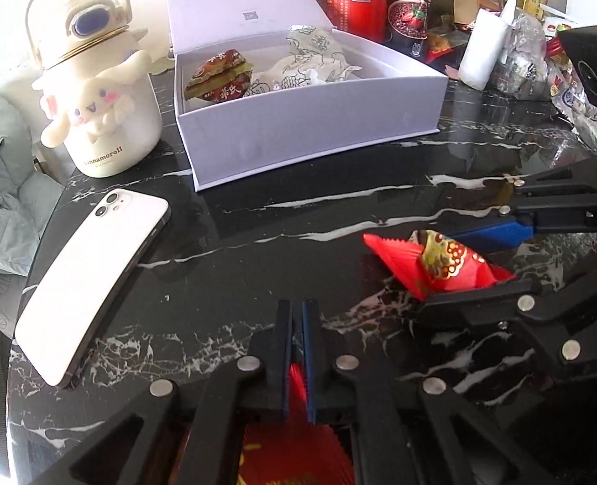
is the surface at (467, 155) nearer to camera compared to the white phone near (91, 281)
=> no
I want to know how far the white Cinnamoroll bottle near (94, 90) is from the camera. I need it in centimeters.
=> 13.2 centimeters
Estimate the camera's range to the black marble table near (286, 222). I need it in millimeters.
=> 170 millimeters
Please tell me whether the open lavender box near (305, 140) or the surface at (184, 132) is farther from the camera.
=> the open lavender box near (305, 140)
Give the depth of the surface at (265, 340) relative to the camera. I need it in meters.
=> 0.094 meters
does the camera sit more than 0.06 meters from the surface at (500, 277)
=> yes
